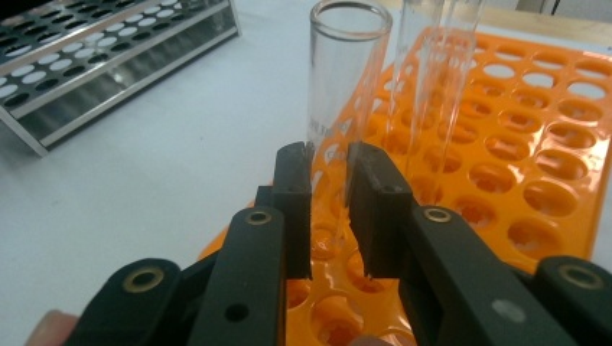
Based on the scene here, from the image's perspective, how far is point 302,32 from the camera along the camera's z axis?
0.37m

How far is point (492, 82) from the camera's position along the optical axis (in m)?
0.18

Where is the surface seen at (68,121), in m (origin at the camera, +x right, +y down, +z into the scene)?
(-0.204, -0.044, 0.268)

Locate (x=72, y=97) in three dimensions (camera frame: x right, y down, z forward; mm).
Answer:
(-200, -65, 268)

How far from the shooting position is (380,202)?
0.245 ft

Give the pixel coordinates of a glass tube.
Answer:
(347, 87)

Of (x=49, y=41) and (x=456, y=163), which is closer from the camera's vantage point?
(x=456, y=163)

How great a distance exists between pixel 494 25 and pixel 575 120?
27.5 centimetres

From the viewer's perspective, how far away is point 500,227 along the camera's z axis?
12.3 centimetres

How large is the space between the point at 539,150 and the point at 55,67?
350mm

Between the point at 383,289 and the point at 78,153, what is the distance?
269mm

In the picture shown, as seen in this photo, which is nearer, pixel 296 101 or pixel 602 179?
pixel 602 179

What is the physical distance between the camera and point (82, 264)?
18.9 cm

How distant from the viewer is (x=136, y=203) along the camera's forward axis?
217mm

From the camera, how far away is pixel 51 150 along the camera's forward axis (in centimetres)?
26.6

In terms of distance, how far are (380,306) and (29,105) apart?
11.48 inches

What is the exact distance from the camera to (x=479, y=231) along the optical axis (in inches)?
4.90

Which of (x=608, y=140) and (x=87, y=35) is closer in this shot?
(x=608, y=140)
